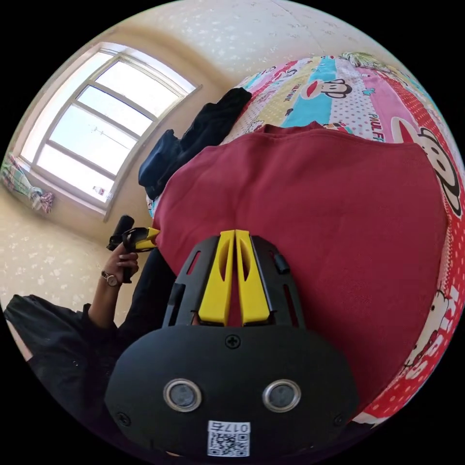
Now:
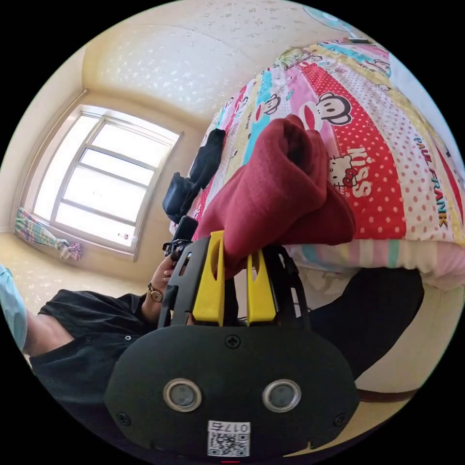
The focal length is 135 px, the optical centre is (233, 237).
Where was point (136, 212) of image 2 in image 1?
[119, 165]
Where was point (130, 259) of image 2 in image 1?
[101, 218]
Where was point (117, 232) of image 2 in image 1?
[93, 185]
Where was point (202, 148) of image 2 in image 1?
[210, 106]
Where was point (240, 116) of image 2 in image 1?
[280, 84]
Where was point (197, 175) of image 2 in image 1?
[191, 141]
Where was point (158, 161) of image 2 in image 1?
[161, 111]
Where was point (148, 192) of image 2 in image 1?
[138, 144]
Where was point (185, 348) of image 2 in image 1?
on the gripper
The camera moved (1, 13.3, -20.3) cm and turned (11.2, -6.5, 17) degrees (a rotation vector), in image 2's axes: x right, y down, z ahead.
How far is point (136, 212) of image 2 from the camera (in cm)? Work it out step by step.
Match in image 1: (119, 165)
Lens distortion: too large to triangulate
Estimated depth ≈ 142.4 cm
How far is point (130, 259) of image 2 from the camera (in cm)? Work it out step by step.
Match in image 1: (101, 218)
Lens distortion: too large to triangulate
Estimated depth ≈ 128.9 cm
